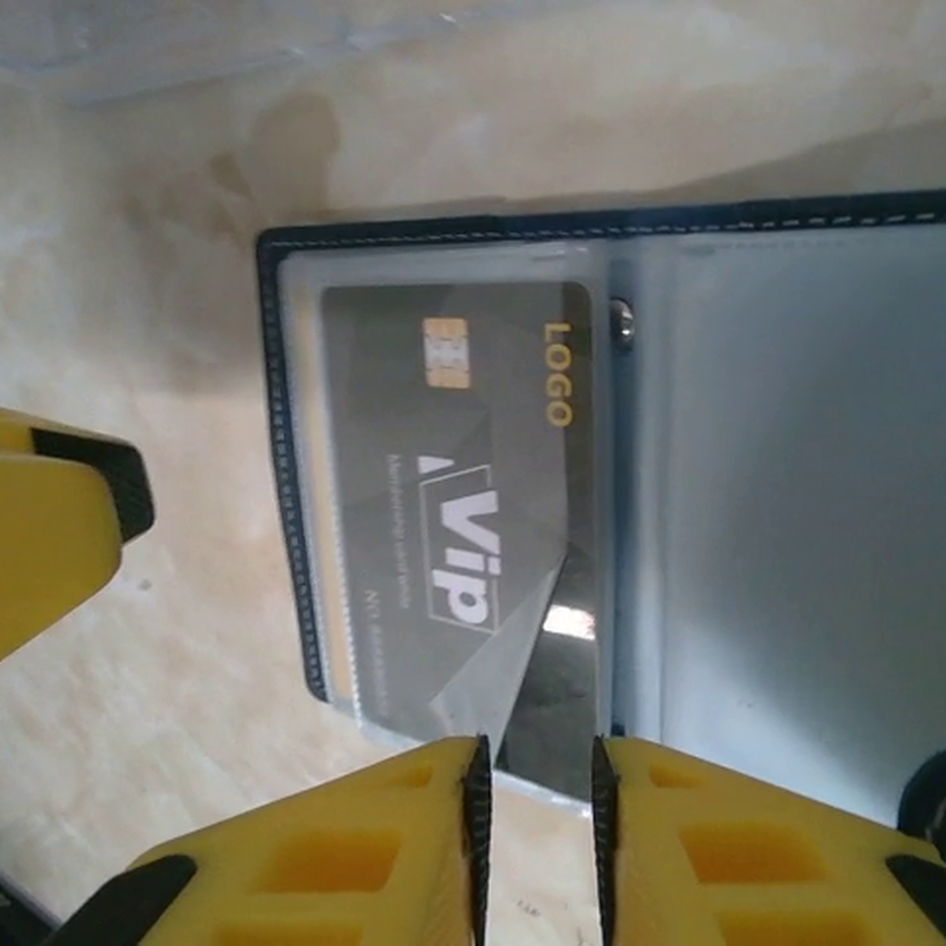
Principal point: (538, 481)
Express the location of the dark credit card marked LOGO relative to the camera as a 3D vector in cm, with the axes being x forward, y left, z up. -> (13.4, 1.3, -0.3)
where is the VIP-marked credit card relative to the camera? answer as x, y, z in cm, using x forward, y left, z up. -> (13.1, 1.3, 1.3)
